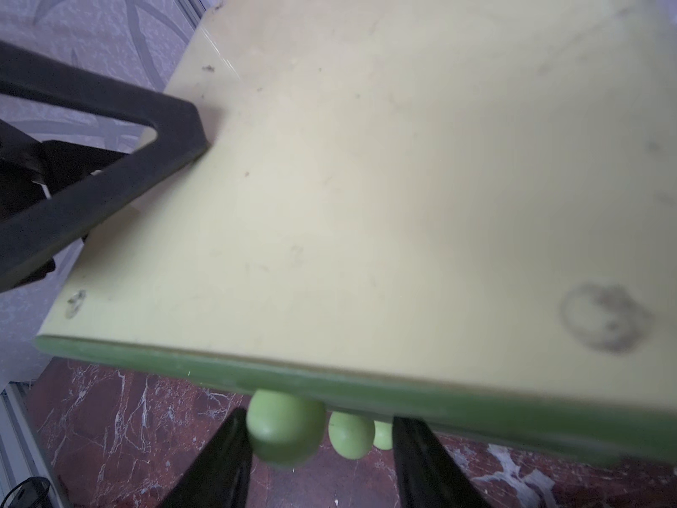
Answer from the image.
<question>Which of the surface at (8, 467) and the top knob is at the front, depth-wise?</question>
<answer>the top knob</answer>
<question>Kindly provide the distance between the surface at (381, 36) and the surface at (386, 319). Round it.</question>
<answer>approximately 0.08 m</answer>
